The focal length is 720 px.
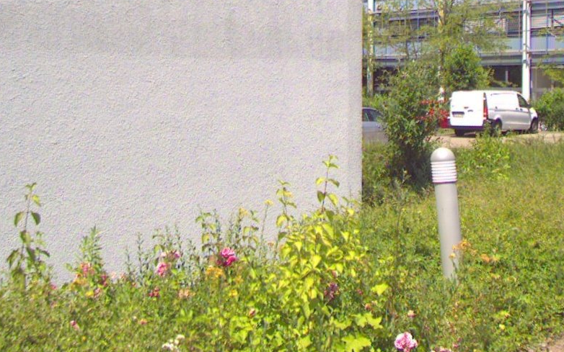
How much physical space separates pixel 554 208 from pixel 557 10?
40870mm

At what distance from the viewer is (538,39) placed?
44.5 meters

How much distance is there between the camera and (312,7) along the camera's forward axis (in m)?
9.45

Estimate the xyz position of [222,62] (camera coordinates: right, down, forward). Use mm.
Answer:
(-716, -1312, 8436)

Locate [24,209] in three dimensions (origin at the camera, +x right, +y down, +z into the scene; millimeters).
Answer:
(-2481, 310, 6901)

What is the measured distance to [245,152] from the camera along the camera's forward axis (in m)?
8.82

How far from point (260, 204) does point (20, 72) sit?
349cm

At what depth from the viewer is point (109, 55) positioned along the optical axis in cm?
735

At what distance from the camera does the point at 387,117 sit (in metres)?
16.3

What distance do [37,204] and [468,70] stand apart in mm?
27793

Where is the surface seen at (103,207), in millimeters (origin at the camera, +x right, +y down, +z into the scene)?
(-1868, 311, 7514)

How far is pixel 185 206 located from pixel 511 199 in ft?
11.6

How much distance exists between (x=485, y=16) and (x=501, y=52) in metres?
8.59

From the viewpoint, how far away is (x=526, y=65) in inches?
1759

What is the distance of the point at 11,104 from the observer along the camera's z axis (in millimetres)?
6695

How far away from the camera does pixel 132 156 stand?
7711mm

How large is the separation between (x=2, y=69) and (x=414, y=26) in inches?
1519

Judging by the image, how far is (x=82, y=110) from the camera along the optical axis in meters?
7.23
